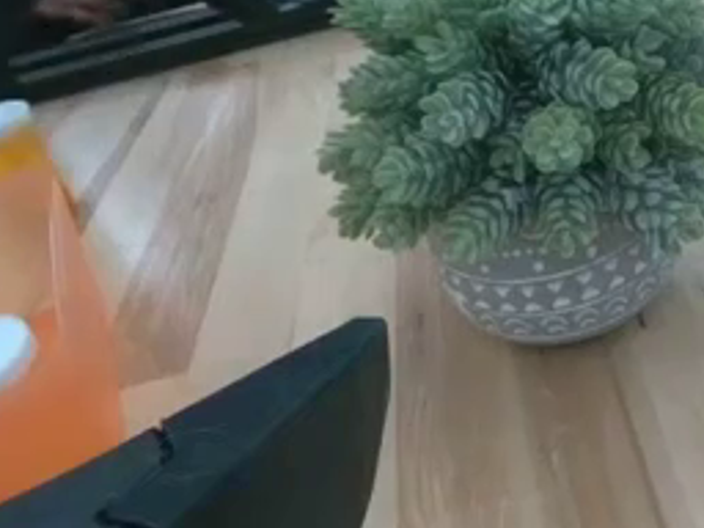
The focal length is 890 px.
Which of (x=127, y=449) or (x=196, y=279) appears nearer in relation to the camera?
(x=127, y=449)

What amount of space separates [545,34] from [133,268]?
0.287m

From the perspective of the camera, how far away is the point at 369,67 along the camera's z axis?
0.289 meters

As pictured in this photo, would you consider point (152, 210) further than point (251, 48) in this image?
No

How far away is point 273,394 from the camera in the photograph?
87mm

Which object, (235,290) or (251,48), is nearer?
(235,290)

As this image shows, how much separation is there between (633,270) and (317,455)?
229mm

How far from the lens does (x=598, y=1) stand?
257mm

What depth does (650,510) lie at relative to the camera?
252mm

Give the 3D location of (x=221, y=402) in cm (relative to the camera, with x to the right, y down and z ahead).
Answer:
(-1.1, 1.2, 8.5)

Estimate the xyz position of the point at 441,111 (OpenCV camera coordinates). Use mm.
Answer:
(26, -44, 256)

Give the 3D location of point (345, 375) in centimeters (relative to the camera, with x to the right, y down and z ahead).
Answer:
(0.0, 1.1, 9.2)

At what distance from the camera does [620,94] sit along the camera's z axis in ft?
0.819

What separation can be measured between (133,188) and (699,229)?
0.385 meters

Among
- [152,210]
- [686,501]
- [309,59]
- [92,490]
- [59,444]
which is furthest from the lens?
[309,59]

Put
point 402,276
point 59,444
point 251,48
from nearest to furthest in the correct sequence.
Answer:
point 59,444 < point 402,276 < point 251,48

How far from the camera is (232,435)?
3.06 inches

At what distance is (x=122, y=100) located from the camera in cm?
71.5

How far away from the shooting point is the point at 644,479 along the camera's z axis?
0.261m

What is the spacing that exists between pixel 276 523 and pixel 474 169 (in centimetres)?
20.5

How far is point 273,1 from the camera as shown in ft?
2.405

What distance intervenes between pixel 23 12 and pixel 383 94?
0.111 m

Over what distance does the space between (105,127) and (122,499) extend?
63.2 cm
